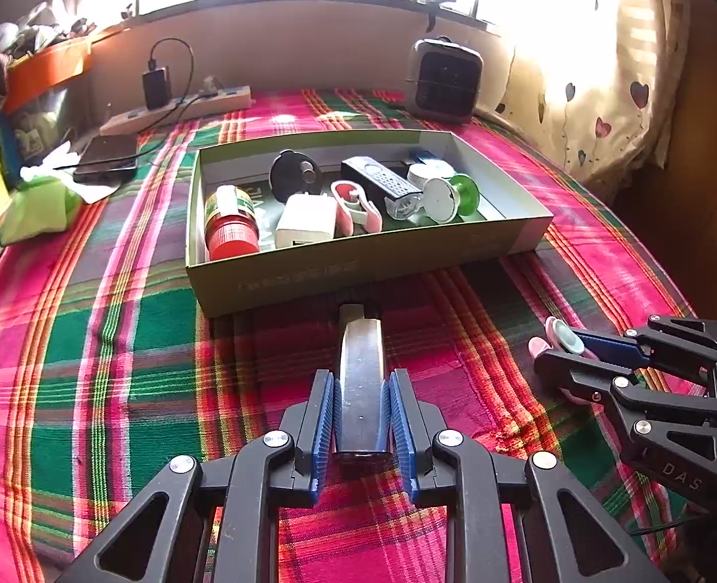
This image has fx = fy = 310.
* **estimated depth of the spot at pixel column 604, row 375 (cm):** 10.4
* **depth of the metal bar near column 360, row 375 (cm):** 11.9
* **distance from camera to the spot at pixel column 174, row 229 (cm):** 18.9
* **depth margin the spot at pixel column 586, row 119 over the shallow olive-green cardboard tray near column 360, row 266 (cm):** 29.4
